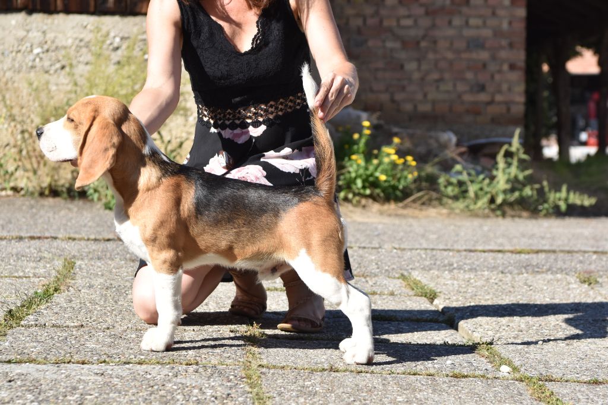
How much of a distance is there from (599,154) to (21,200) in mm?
14908

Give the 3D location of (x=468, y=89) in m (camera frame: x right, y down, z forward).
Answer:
(2.20, -1.51, 19.62)

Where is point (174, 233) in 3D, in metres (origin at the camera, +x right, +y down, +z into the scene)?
(-0.51, 0.12, 5.79)

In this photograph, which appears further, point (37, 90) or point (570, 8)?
point (570, 8)

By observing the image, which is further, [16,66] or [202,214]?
[16,66]

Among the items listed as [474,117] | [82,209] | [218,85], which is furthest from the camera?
[474,117]

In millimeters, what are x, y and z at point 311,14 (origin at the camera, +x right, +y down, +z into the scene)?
(37, -926, 7250)

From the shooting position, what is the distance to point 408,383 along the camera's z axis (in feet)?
17.9

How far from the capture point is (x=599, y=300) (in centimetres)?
829

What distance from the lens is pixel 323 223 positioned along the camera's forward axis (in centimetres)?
580

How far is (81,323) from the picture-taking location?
21.8 feet

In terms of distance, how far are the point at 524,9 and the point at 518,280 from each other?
10709mm

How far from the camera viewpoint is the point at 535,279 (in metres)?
9.36

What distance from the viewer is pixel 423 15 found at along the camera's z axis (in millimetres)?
19359

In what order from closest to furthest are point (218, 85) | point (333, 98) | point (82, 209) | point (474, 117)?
1. point (333, 98)
2. point (218, 85)
3. point (82, 209)
4. point (474, 117)

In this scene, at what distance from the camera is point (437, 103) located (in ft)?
64.5

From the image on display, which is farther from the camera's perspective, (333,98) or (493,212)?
(493,212)

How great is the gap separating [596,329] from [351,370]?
6.30 feet

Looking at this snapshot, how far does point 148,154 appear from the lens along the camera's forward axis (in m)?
5.91

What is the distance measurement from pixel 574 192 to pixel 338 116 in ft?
11.3

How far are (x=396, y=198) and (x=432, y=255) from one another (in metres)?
4.86

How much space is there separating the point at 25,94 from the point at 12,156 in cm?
70

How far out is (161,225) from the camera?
5746mm
